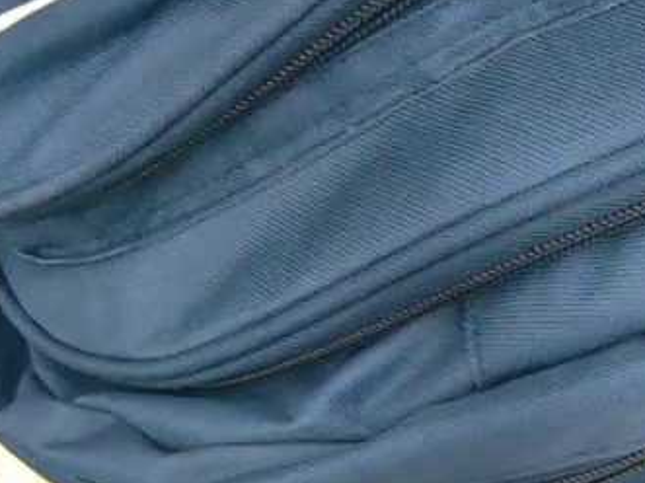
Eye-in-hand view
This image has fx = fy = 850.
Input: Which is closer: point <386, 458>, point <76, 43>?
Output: Point <386, 458>
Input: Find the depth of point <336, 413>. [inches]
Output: 6.4 in
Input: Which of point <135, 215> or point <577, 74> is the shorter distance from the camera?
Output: Point <577, 74>
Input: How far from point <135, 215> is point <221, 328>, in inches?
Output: 1.2 in
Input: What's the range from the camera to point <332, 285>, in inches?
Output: 6.1 in
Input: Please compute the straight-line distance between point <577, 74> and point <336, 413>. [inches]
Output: 3.0 in
